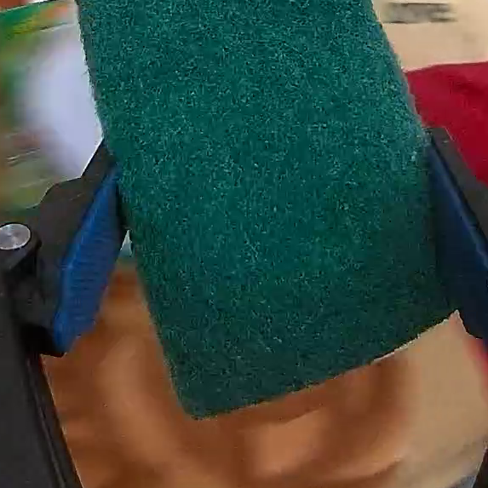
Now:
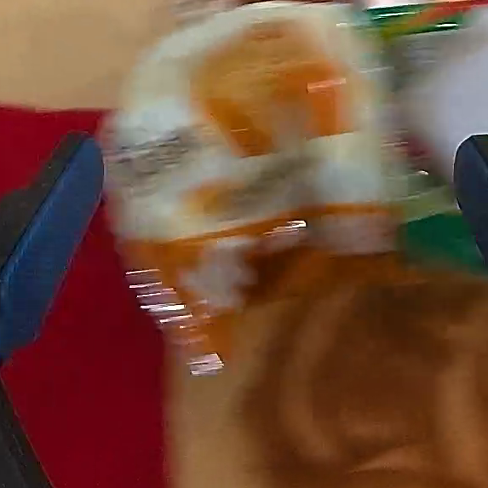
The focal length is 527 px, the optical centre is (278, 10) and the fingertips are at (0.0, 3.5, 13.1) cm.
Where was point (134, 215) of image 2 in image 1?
out of view
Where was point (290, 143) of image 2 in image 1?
out of view
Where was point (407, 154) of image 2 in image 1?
[23, 144]
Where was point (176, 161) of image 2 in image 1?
out of view
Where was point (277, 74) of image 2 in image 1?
out of view
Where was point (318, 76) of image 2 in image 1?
out of view
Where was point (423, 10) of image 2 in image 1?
[48, 6]
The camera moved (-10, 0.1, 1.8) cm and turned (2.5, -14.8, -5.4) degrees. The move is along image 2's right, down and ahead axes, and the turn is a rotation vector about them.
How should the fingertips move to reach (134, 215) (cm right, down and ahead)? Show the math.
In image 1: out of view, so can't triangulate
Depth: about 16.0 cm
Right of the camera: about -4.7 cm
Down from the camera: about 6.8 cm
From the fingertips = (right, down, depth) - fingertips = (-4.7, 6.8, 16.0) - (0.0, 3.5, 13.1) = (-4.7, 3.3, 2.9) cm
Between the fingers? no
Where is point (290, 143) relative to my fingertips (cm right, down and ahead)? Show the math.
In image 1: out of view, so can't triangulate
Depth: about 16.5 cm
Right of the camera = (x - centre x) * depth / focal length = (290 - 278) * 16.5 / 527 = 0.4 cm
Down from the camera = (y - centre y) * depth / focal length = (143 - 10) * 16.5 / 527 = 4.2 cm
From the fingertips = (right, down, depth) - fingertips = (0.4, 4.2, 16.5) - (0.0, 3.5, 13.1) = (0.4, 0.7, 3.4) cm
Between the fingers? no
